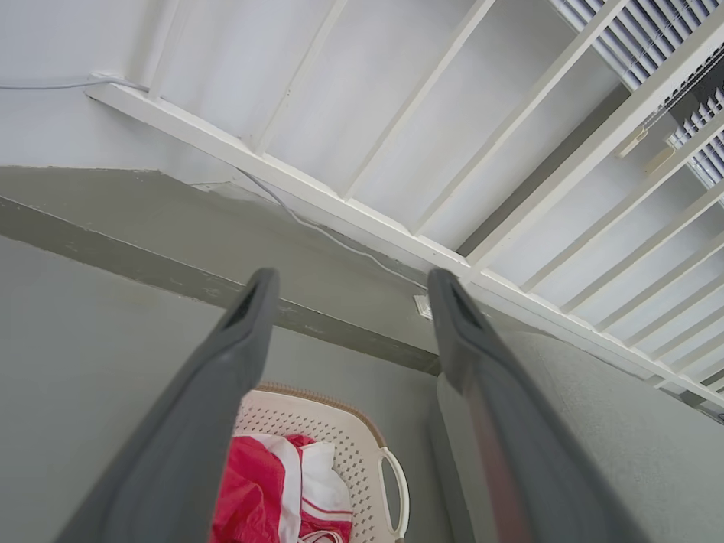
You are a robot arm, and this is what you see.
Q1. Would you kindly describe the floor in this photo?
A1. It is a plain, smooth grey floor.

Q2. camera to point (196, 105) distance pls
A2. ~0.704m

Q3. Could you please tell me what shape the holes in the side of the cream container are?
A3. The holes are small and round.

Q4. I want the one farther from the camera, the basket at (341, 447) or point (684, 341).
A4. point (684, 341)

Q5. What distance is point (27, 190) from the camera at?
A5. ~0.531m

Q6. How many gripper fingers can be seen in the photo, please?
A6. Two gripper fingers can be seen.

